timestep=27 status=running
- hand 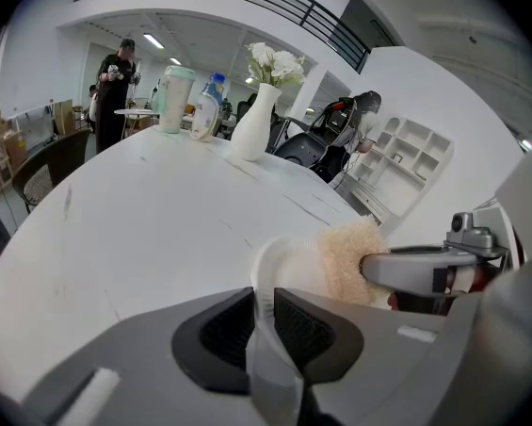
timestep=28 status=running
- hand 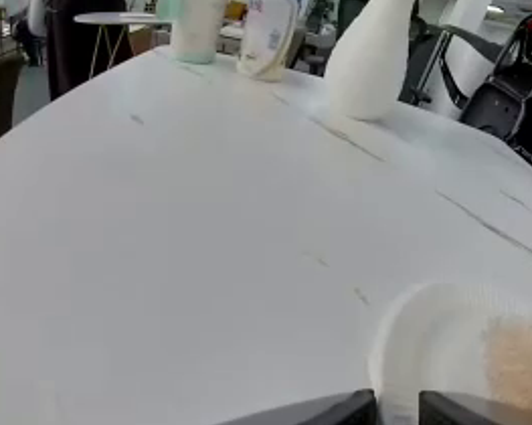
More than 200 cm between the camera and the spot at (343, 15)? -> No
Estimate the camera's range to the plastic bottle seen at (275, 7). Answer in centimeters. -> 37.6 cm
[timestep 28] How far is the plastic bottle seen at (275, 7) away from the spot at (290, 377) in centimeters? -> 42.1 cm
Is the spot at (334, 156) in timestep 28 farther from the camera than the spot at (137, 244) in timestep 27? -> Yes
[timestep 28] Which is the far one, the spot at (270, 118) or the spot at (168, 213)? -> The spot at (270, 118)
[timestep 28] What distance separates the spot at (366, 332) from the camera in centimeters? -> 12.9 cm
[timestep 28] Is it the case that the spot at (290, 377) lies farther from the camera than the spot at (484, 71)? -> No
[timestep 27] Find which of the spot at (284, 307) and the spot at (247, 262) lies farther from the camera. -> The spot at (247, 262)
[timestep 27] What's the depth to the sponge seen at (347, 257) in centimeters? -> 12.4 cm
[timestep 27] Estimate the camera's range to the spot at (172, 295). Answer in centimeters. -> 8.3 cm
